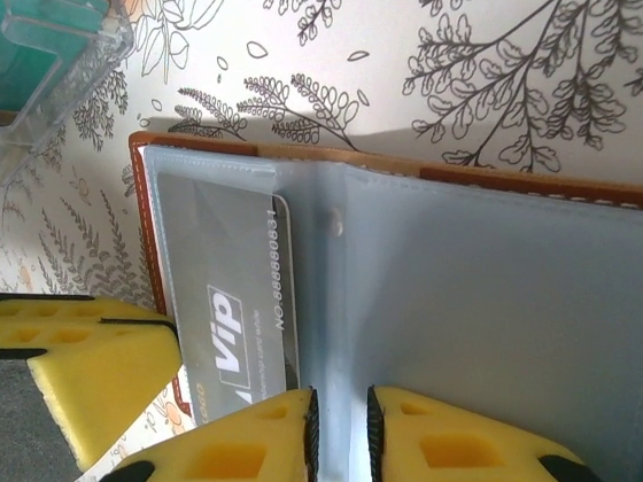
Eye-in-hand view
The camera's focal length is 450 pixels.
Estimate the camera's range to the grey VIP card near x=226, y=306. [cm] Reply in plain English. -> The z-distance from the camera to the grey VIP card near x=226, y=306 is 11.6 cm.
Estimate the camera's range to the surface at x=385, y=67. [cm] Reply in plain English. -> The z-distance from the camera to the surface at x=385, y=67 is 8.4 cm.
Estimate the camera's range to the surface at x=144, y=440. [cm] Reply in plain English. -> The z-distance from the camera to the surface at x=144, y=440 is 21.4 cm.
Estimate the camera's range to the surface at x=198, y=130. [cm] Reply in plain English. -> The z-distance from the camera to the surface at x=198, y=130 is 12.7 cm.
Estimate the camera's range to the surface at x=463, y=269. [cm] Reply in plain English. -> The z-distance from the camera to the surface at x=463, y=269 is 7.2 cm.
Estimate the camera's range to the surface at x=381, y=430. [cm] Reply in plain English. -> The z-distance from the camera to the surface at x=381, y=430 is 7.5 cm.
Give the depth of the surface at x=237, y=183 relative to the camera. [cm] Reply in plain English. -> From the lens, the surface at x=237, y=183 is about 10.1 cm away.
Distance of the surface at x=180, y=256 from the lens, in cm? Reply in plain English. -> From the viewpoint of this photo, the surface at x=180, y=256 is 12.7 cm away.
